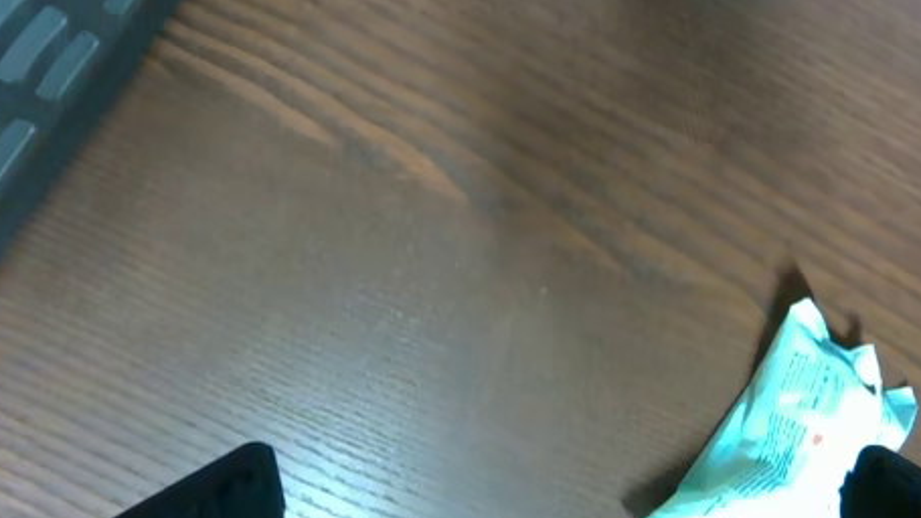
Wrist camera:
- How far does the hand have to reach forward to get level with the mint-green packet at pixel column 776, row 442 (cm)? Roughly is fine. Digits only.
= 14
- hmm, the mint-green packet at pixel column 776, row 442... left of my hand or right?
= right
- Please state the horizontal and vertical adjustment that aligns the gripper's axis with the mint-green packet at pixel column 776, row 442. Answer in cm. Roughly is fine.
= right 9 / down 12
